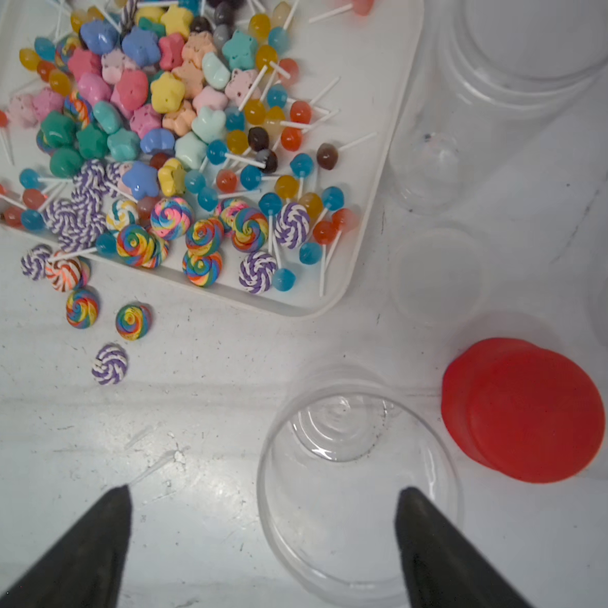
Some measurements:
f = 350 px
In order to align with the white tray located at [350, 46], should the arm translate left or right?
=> From what I can see, right.
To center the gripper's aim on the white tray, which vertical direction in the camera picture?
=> It's up.
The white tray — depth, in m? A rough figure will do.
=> About 0.23m.
